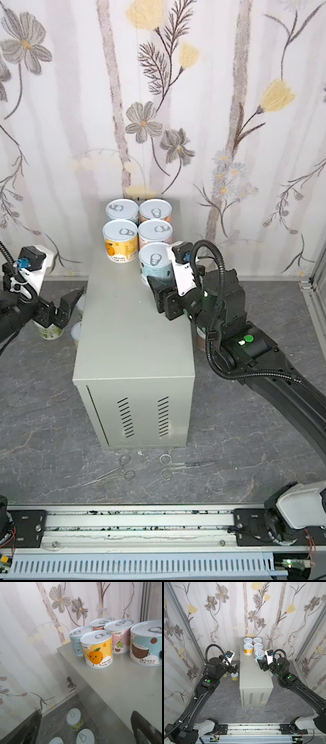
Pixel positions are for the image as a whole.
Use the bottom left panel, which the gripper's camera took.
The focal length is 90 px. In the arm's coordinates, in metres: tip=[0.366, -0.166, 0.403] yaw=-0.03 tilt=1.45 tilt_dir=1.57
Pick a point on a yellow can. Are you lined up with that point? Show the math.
Yellow can: at (98, 650)
Going straight down, the gripper lands at: (93, 733)
Offset right in the picture ≈ 0.031 m
Offset up in the picture ≈ 0.121 m
Picture right, in the arm's axes = (cos(yaw), sin(yaw)) = (cos(-0.03), sin(-0.03)) = (1.000, -0.030)
Picture up, in the arm's axes = (-sin(yaw), cos(yaw)) = (0.030, 1.000)
Move = offset right · picture right + offset up · picture up = 0.031 · (1.000, -0.030) + 0.121 · (0.030, 1.000) = (0.035, 0.120) m
New position = tip + move = (0.366, -0.166) + (0.035, 0.120) = (0.401, -0.046) m
Distance to move = √(0.035² + 0.120²) = 0.125 m
Lined up (within 0.02 m)? 0.125 ≥ 0.02, so no
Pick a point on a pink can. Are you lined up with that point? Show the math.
Pink can: at (119, 637)
Going straight down, the gripper lands at: (93, 733)
Offset right in the picture ≈ 0.088 m
Offset up in the picture ≈ 0.160 m
Picture right, in the arm's axes = (cos(yaw), sin(yaw)) = (cos(-0.03), sin(-0.03)) = (1.000, -0.030)
Picture up, in the arm's axes = (-sin(yaw), cos(yaw)) = (0.030, 1.000)
Move = offset right · picture right + offset up · picture up = 0.088 · (1.000, -0.030) + 0.160 · (0.030, 1.000) = (0.093, 0.157) m
New position = tip + move = (0.366, -0.166) + (0.093, 0.157) = (0.459, -0.009) m
Distance to move = √(0.093² + 0.157²) = 0.182 m
Lined up (within 0.02 m)? 0.182 ≥ 0.02, so no
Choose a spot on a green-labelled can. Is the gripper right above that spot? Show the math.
Green-labelled can: at (74, 719)
Going straight down, the gripper lands at: (93, 733)
Offset right in the picture ≈ -0.130 m
Offset up in the picture ≈ 0.166 m
Picture right, in the arm's axes = (cos(yaw), sin(yaw)) = (cos(-0.03), sin(-0.03)) = (1.000, -0.030)
Picture up, in the arm's axes = (-sin(yaw), cos(yaw)) = (0.030, 1.000)
Move = offset right · picture right + offset up · picture up = -0.130 · (1.000, -0.030) + 0.166 · (0.030, 1.000) = (-0.125, 0.170) m
New position = tip + move = (0.366, -0.166) + (-0.125, 0.170) = (0.241, 0.004) m
Distance to move = √((-0.125)² + 0.170²) = 0.211 m
Lined up (within 0.02 m)? 0.211 ≥ 0.02, so no
